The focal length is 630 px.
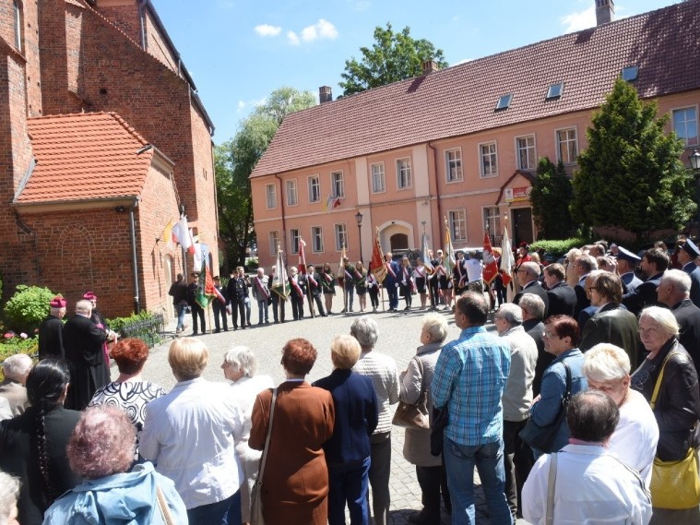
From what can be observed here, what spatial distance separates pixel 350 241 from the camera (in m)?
38.1

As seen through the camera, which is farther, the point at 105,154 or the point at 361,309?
the point at 361,309

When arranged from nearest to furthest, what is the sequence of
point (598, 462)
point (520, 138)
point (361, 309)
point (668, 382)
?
point (598, 462), point (668, 382), point (361, 309), point (520, 138)

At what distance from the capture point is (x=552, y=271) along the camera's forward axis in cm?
693

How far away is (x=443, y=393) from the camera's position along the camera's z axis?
4187 millimetres

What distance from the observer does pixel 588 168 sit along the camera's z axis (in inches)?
964

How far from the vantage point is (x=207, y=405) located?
148 inches

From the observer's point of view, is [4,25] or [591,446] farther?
[4,25]

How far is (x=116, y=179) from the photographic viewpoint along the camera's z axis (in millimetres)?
17045

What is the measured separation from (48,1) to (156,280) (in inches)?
466

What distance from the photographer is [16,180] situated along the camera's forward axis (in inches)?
648

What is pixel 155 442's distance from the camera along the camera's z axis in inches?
145

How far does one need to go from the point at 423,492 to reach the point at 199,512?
1803 millimetres

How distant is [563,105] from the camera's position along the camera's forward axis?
29306 mm

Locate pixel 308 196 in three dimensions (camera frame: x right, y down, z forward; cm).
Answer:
(-266, -422, 4050)

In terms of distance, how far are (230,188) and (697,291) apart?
50.8 meters

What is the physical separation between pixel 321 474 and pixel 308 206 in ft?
121

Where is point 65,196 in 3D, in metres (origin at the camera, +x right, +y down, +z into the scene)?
(-7.37, -1.72, 16.43)

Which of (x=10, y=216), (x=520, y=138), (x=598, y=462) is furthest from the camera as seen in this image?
(x=520, y=138)

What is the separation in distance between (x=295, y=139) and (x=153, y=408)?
40.0 m

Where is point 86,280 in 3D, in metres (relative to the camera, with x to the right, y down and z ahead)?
(-6.90, 0.46, 16.61)

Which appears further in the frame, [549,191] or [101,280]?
[549,191]

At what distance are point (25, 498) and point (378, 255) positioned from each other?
1669cm
